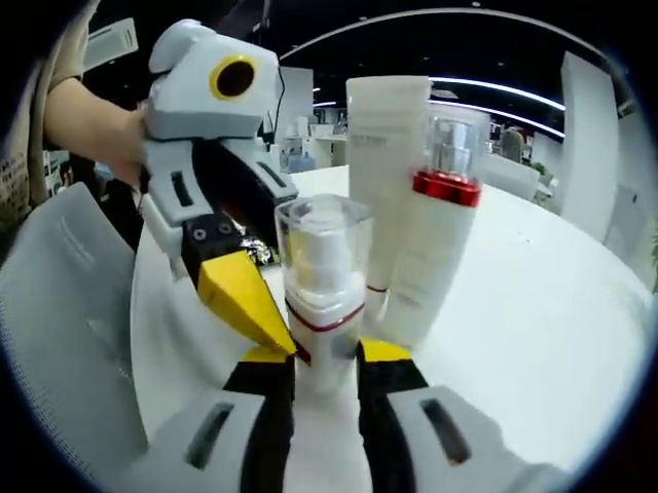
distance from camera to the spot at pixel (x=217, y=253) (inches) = 3.0
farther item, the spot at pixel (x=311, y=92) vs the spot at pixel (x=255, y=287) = spot at pixel (x=311, y=92)
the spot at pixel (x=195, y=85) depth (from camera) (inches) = 2.8
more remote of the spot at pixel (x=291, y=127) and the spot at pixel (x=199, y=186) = spot at pixel (x=291, y=127)
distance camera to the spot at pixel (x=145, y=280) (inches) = 8.2
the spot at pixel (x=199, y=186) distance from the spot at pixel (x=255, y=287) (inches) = 2.3
